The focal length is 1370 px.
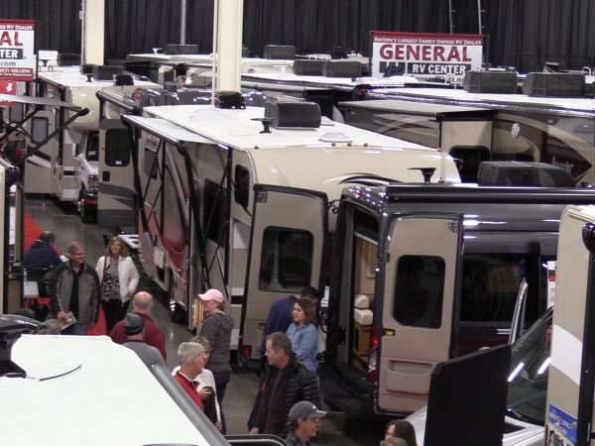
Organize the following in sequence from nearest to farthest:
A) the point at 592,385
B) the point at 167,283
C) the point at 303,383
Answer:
the point at 592,385, the point at 303,383, the point at 167,283

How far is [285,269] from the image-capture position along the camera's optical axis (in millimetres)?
12539

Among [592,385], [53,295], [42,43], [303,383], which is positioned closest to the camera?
[592,385]

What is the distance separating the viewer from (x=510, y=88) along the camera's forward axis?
19.4 meters

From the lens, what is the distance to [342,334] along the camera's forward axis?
1142 cm

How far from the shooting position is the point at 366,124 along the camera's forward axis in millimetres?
18575

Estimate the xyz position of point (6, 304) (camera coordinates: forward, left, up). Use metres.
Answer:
(10.54, 2.24, -0.63)

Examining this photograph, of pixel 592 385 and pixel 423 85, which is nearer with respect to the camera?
pixel 592 385

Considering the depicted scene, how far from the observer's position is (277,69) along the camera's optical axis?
93.7ft

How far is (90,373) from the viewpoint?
10.9ft

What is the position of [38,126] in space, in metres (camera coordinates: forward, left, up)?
(24.36, 4.60, 1.72)

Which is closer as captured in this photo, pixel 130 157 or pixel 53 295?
pixel 53 295

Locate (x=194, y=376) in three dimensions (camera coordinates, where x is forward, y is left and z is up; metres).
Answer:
(9.21, 0.69, -1.03)

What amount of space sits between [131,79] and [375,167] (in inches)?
398

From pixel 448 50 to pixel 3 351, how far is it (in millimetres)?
20945

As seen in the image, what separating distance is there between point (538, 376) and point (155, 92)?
498 inches

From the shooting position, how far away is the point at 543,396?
6.99 meters

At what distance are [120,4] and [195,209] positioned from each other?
1048 inches

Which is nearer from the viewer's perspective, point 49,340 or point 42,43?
point 49,340

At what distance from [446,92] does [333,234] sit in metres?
7.59

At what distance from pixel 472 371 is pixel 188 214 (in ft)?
31.7

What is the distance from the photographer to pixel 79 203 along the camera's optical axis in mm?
22854

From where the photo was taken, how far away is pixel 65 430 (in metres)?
2.87
